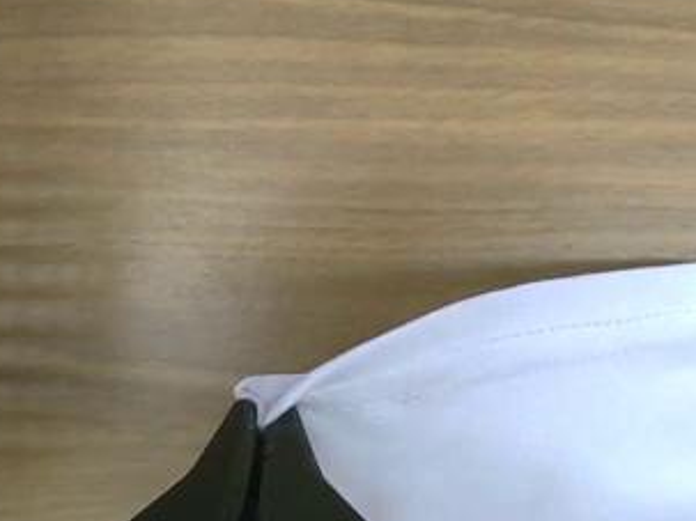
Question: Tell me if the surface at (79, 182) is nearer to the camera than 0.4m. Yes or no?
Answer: Yes.

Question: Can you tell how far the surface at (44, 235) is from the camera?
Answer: 23.5cm, roughly.

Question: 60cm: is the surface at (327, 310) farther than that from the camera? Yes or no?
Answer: No.

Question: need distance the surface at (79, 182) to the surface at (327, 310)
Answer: 7.4cm

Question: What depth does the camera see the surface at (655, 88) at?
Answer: Depth: 24.5cm.

